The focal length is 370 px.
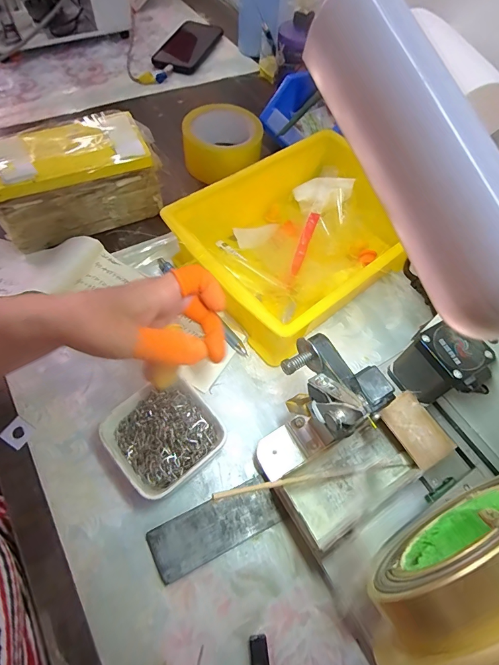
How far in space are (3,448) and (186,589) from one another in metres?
0.186

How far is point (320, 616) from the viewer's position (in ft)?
0.869

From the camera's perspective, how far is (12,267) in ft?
1.296

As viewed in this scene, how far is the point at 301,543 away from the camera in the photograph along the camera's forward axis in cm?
28.9

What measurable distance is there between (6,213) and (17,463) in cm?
23.0

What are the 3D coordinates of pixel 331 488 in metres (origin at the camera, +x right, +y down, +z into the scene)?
(0.063, 0.120, 0.288)

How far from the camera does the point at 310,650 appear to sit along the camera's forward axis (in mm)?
256

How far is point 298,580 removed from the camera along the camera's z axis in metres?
0.276

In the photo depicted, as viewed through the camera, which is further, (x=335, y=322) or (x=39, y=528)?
(x=335, y=322)

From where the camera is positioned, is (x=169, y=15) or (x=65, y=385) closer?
(x=65, y=385)

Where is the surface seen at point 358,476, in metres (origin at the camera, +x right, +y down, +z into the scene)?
(0.085, 0.113, 0.293)

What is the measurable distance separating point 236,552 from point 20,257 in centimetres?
36.0

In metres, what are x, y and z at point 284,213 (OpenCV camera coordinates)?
(0.043, -0.144, 0.450)

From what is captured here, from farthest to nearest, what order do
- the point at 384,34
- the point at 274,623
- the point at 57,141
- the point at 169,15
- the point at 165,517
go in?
the point at 169,15, the point at 57,141, the point at 165,517, the point at 274,623, the point at 384,34

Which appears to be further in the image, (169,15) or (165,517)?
(169,15)

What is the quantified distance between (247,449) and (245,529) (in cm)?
6.1

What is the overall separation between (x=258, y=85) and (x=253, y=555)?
703 mm

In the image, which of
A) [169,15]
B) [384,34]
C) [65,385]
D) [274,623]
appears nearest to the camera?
[384,34]

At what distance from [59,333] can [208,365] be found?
143 mm

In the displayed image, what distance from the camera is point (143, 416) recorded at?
1.003 ft

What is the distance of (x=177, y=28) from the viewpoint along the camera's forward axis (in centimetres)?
71.1

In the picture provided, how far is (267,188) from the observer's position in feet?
1.370

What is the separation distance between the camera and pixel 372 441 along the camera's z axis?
30.7 centimetres
